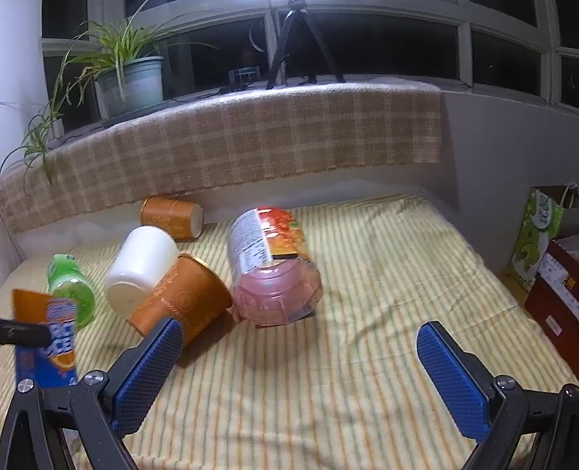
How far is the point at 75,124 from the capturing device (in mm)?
847

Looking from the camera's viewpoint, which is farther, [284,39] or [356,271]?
[284,39]

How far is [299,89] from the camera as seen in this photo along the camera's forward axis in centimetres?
37.9

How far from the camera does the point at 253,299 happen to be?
23.7cm

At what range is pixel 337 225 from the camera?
1.319ft

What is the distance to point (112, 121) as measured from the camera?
432mm

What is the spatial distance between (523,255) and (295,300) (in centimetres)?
64.5

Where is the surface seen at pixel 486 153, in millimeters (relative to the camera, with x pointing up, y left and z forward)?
(158, -380, 435)

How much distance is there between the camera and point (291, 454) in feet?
0.504

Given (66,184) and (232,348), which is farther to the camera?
(66,184)

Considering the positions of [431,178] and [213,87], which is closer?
[431,178]

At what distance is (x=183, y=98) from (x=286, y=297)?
1.143m

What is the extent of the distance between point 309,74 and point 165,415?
3.907ft

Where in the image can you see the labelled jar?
(272, 271)

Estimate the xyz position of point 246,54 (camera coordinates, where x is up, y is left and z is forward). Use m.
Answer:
(0.745, 0.185, 0.991)

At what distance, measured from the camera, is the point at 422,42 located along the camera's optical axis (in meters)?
0.977

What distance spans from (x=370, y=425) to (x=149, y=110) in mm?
581

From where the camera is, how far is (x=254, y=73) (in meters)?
1.040
